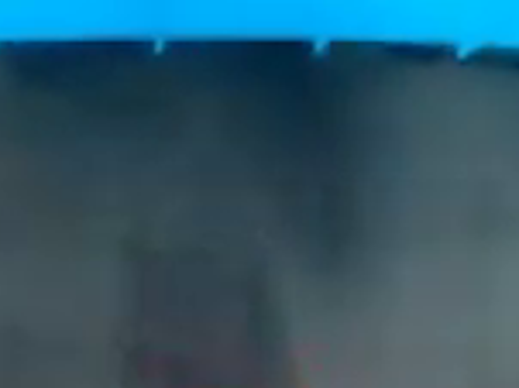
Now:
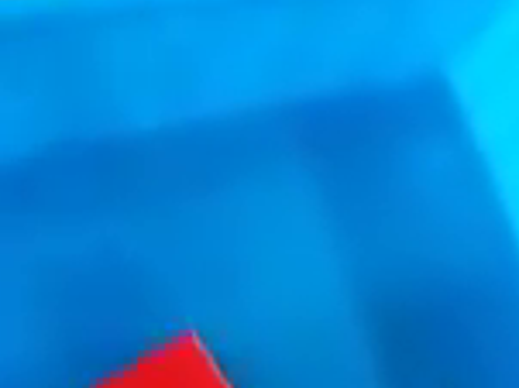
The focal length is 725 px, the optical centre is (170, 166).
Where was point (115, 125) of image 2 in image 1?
out of view
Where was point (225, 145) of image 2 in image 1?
out of view
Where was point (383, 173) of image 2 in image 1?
out of view
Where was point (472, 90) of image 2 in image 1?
out of view
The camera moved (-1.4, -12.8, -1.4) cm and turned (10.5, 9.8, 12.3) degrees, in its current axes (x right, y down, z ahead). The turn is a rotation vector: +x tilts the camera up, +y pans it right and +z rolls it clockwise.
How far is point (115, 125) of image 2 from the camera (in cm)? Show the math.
In image 1: out of view, so can't triangulate
Estimated depth ≈ 21.5 cm
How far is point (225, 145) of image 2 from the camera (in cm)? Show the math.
In image 1: out of view, so can't triangulate
Estimated depth ≈ 23.0 cm
